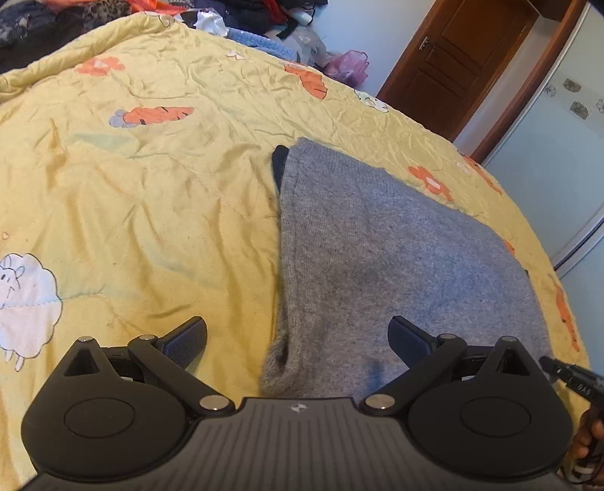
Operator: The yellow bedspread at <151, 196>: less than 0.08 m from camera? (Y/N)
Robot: N.
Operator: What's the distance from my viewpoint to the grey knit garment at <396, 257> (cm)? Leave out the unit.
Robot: 23.2
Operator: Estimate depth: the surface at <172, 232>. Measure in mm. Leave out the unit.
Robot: 179
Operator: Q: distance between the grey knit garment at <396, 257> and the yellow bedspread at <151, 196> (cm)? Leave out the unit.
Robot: 20.1
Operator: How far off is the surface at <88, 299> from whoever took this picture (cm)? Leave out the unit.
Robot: 12.8
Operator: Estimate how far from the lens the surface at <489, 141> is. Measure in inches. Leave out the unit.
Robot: 46.7
